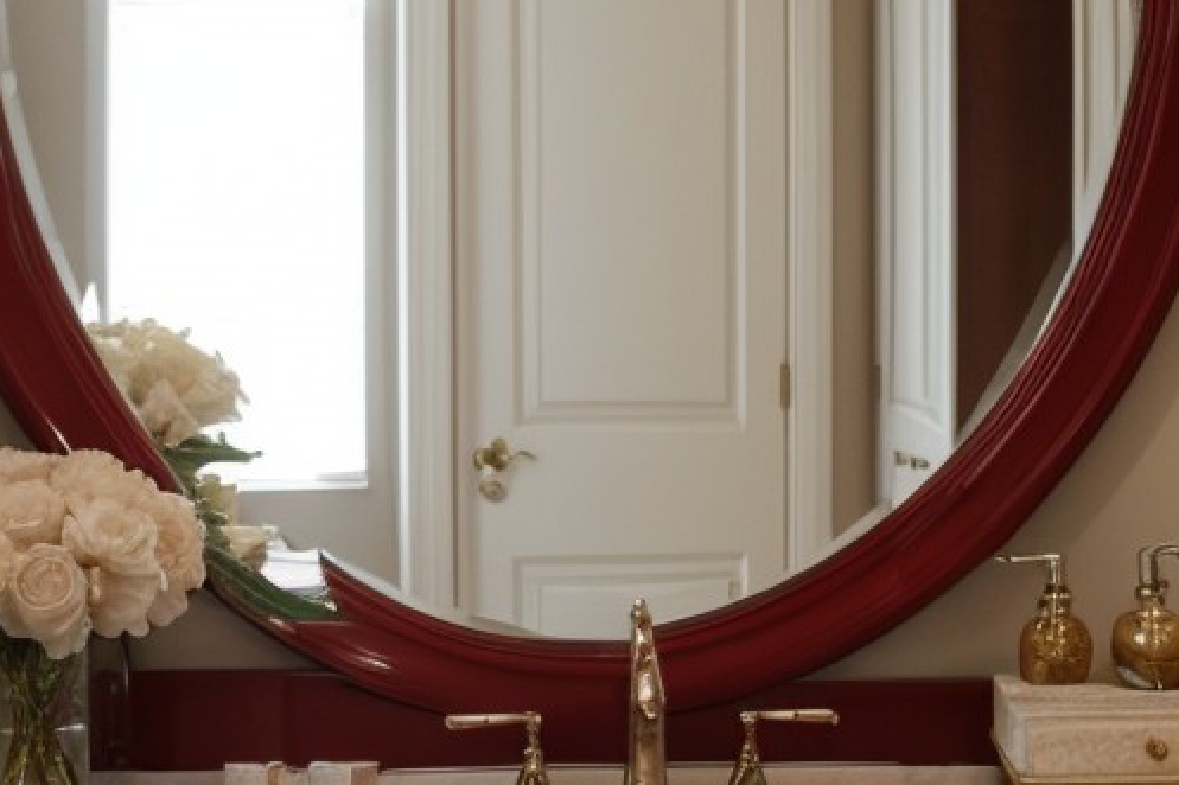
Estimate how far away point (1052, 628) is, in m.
1.866
